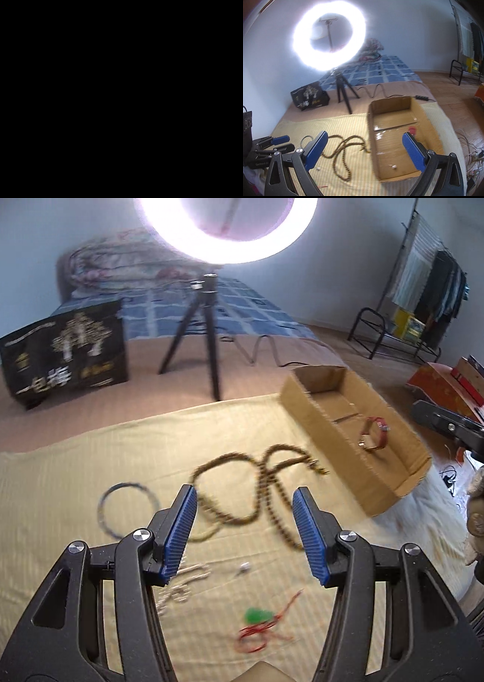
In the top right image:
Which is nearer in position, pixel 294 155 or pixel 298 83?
pixel 294 155

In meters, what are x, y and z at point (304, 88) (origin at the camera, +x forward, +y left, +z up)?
(0.437, 0.337, 0.090)

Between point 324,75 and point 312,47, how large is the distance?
3.033 ft

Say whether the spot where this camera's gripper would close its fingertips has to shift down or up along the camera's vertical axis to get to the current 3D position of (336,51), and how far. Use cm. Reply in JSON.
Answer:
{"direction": "up", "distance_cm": 23.2}

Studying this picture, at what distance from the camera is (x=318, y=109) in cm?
48.0

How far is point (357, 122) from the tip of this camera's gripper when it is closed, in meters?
0.225

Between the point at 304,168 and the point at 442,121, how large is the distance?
0.404m

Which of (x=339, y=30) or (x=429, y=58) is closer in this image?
(x=339, y=30)

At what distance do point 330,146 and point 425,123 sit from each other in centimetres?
31.8

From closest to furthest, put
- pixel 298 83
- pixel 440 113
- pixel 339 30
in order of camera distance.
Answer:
pixel 339 30 → pixel 440 113 → pixel 298 83

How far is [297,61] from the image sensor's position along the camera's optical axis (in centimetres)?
63.8

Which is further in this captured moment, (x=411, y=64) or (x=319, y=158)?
(x=411, y=64)

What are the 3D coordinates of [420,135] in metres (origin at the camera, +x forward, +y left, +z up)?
(0.244, -0.177, -0.098)

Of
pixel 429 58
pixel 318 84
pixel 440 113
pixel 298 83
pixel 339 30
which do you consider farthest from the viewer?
pixel 429 58

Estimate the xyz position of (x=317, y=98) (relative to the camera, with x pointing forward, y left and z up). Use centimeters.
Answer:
(45.7, 25.6, 3.4)

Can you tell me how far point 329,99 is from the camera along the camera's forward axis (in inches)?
20.56

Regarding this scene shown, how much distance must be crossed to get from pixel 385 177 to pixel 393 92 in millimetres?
393

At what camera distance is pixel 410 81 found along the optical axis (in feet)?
1.745

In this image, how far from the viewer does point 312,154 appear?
67 millimetres

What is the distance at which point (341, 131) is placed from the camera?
1.081ft

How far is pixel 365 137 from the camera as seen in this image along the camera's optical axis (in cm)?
29.1

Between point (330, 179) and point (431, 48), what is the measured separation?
200.7 cm

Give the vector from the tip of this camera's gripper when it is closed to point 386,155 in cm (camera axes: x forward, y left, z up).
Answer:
(9.5, -6.2, -10.3)

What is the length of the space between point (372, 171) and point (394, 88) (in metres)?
0.424

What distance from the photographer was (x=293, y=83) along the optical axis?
63.2 centimetres

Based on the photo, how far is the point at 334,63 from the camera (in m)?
0.319

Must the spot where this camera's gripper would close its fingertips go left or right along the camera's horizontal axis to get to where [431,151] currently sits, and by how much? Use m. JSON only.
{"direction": "right", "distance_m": 0.062}
